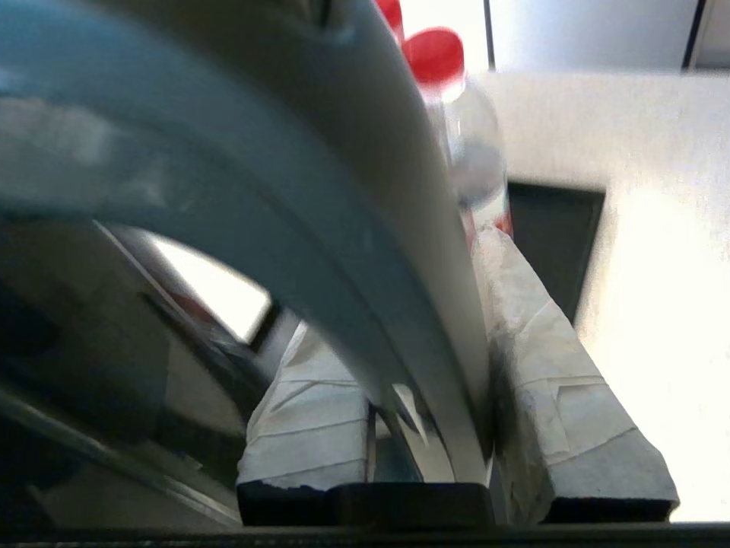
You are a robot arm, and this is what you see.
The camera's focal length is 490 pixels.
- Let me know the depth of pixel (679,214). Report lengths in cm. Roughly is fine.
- 37 centimetres
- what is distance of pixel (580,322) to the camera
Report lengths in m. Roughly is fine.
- 0.34 metres
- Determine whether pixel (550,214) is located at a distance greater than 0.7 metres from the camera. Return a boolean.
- false
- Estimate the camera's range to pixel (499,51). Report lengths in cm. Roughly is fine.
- 163 centimetres
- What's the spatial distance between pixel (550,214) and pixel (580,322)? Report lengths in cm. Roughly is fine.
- 10 centimetres
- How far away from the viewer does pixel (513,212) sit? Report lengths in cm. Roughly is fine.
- 42 centimetres
